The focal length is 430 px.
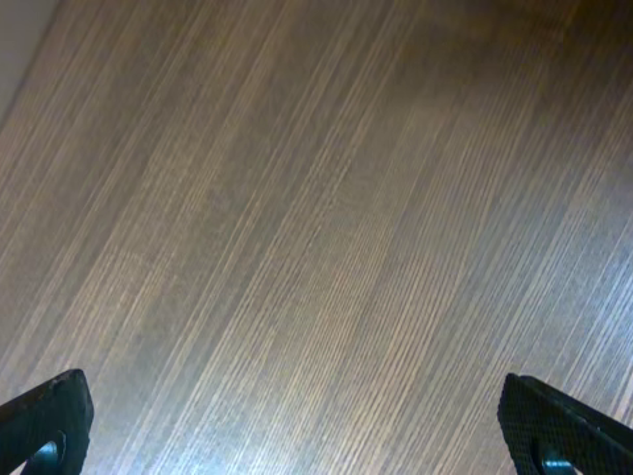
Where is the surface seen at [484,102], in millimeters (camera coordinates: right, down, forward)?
(120, -97, 309)

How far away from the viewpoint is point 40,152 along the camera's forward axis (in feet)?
1.141

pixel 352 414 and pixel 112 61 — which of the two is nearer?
pixel 352 414

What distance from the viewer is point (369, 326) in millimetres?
301

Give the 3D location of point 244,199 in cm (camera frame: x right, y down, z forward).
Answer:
(-5.4, -2.8, 32.3)

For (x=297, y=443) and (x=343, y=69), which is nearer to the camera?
(x=297, y=443)

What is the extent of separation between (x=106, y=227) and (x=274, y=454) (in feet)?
0.703

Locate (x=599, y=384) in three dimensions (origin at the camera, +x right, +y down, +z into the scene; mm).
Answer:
(183, 95, 279)

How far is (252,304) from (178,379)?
0.079 meters

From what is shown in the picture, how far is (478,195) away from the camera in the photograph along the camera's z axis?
0.302 m

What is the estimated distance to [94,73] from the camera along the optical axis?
350 millimetres

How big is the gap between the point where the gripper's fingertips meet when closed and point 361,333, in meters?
0.212

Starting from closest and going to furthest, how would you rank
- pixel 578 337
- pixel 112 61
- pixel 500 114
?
pixel 578 337
pixel 500 114
pixel 112 61

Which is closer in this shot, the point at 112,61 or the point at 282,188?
the point at 282,188

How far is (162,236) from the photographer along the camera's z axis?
327mm

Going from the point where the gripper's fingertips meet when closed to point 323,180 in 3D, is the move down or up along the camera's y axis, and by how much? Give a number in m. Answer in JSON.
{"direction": "up", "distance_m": 0.077}

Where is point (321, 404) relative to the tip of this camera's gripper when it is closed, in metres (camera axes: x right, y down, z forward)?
(0.006, 0.082, 0.204)

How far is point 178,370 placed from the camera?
1.032ft

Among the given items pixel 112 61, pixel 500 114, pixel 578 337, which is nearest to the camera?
pixel 578 337

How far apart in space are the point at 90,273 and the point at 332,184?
0.203 m

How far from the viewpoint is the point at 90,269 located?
33.2 centimetres

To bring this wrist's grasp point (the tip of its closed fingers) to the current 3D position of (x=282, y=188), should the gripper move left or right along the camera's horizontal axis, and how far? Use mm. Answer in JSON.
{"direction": "left", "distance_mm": 23}

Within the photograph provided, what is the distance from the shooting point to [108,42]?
35.1 centimetres

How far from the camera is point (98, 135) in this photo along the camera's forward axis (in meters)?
0.343

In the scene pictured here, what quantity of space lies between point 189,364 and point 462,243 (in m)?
0.216

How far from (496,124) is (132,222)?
0.282 meters

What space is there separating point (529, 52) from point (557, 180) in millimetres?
95
